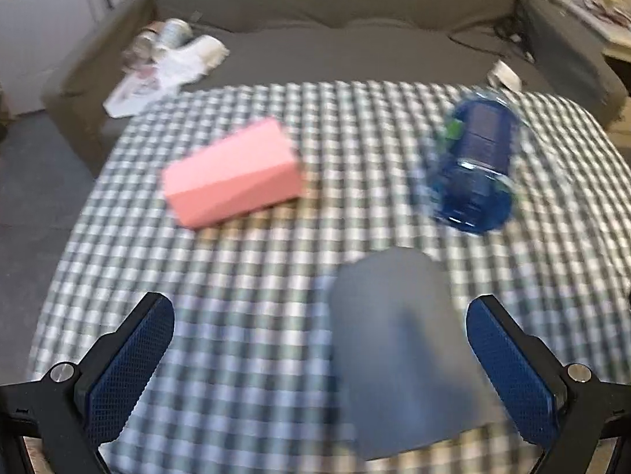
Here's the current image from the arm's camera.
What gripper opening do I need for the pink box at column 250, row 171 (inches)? Close to 2.2 in.
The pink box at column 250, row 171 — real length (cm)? Approximately 9.6 cm.
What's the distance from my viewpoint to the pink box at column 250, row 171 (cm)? Depth: 24.0 cm.
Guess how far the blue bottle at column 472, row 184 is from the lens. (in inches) I'd estimate 8.8 in.
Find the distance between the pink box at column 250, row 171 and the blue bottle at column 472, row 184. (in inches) ~5.9 in
